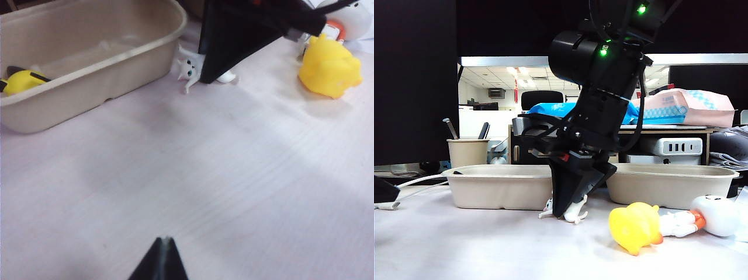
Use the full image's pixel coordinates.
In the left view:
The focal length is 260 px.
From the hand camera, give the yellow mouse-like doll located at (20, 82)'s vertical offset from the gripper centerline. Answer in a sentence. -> Seen from the wrist camera, the yellow mouse-like doll located at (20, 82) sits off the gripper axis vertically, at 2.1 cm up.
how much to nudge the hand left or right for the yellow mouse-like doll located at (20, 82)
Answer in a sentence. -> Centering the tool tip on the yellow mouse-like doll located at (20, 82) calls for a sideways translation of 11.9 cm left.
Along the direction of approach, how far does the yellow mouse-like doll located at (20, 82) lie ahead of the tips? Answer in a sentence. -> The forward distance from the fingertips along the tool axis to the yellow mouse-like doll located at (20, 82) is 12.9 cm.
